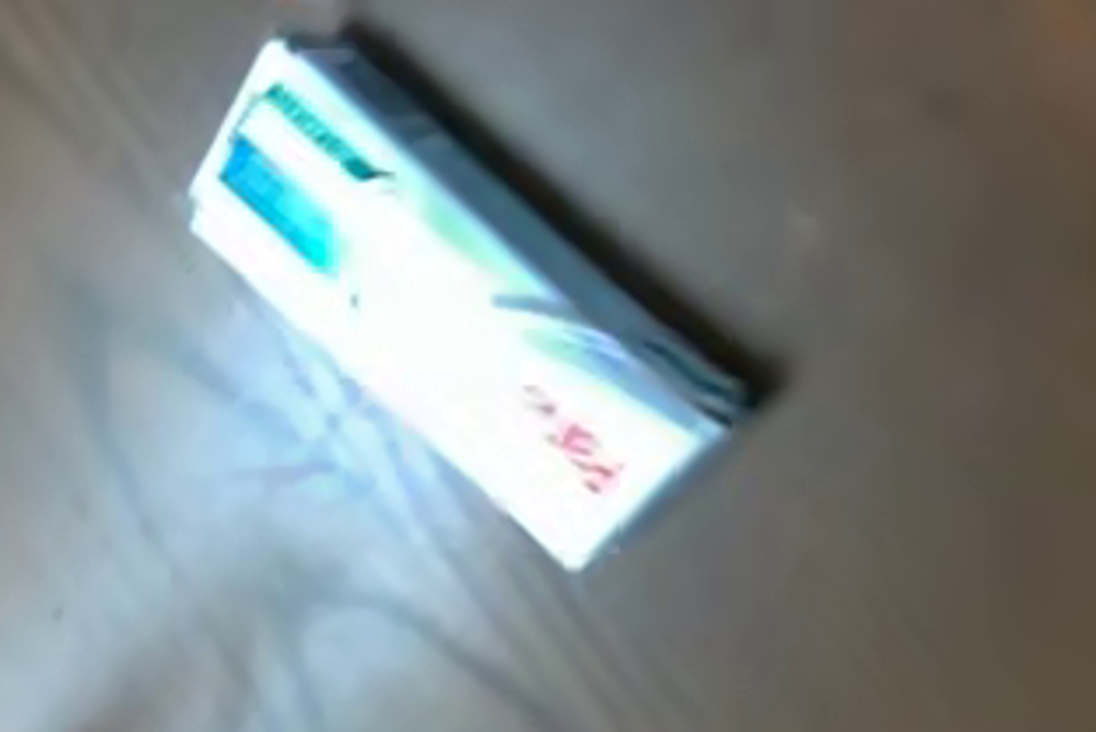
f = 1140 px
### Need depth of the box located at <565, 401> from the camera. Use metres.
0.242

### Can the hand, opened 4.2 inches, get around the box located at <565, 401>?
yes

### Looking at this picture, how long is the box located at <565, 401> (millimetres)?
127

